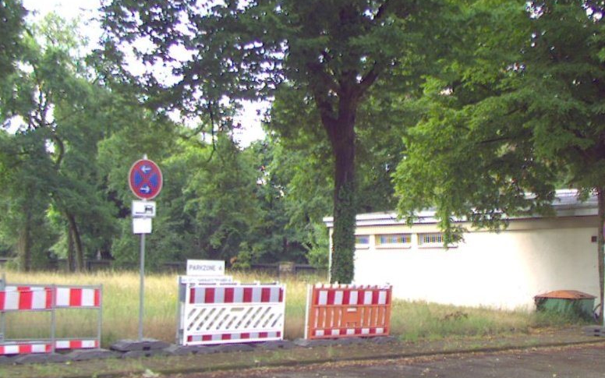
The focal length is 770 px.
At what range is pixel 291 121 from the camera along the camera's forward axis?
15586 mm

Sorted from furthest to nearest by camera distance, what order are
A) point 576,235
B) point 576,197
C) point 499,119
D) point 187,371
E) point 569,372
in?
point 576,197 → point 576,235 → point 499,119 → point 569,372 → point 187,371

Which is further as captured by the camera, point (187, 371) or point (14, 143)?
point (14, 143)

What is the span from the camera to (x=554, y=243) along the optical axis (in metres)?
27.6

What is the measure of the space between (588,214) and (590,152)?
5.23m

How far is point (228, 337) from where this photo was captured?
500 inches

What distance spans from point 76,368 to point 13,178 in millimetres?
45732

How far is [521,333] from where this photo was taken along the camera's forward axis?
18.5 metres

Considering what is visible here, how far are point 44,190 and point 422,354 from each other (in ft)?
143

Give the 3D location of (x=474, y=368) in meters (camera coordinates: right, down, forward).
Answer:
(2.75, 2.77, 12.36)

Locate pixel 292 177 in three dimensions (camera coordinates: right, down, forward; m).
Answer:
(-0.57, -0.59, 42.61)

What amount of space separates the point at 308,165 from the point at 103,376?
7663mm

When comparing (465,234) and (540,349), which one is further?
(465,234)

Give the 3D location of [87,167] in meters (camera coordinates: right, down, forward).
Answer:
(-17.56, -1.64, 62.83)

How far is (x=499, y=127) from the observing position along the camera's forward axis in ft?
72.3

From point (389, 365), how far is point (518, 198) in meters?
16.6

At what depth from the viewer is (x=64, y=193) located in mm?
52343

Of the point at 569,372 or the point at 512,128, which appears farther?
the point at 512,128

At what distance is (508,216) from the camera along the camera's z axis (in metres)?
27.7

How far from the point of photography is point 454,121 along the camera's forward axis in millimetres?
21507

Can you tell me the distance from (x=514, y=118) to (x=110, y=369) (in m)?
15.1

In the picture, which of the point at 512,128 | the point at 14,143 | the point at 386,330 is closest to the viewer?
the point at 386,330

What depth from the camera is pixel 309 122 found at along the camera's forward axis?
16.0 metres
